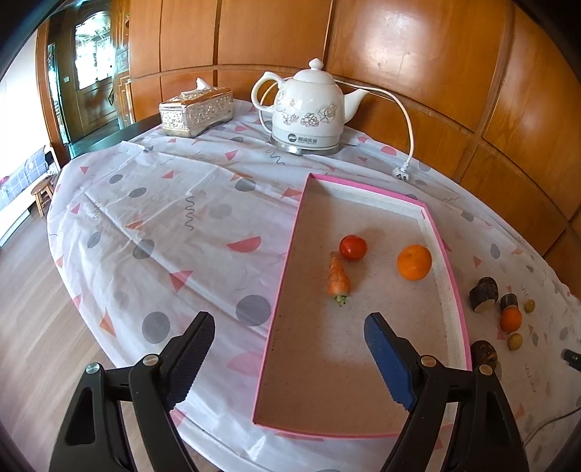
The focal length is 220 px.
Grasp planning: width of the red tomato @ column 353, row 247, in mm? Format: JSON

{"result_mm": 30}

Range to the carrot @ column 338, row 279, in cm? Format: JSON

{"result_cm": 19.7}

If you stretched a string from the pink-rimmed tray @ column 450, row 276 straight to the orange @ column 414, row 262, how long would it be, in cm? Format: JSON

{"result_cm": 5.5}

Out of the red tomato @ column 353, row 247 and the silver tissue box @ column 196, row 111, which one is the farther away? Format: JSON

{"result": "silver tissue box"}

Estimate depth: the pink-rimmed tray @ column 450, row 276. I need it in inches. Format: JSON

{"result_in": 8.0}

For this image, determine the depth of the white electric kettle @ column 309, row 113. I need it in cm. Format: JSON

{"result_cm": 33.9}

